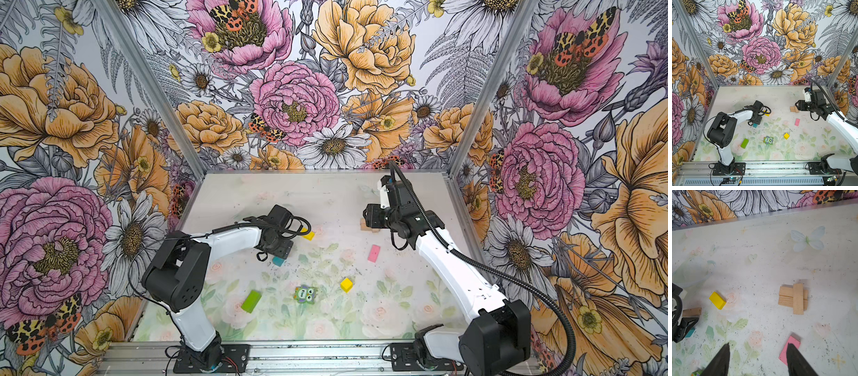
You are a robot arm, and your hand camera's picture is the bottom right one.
1. Is the tower @ (793, 298) to your left, gripper-wise?
no
2. If the hand keeps moving straight where it points, how far until the fingertips are level with the tower @ (793, 298)?
roughly 171 millimeters
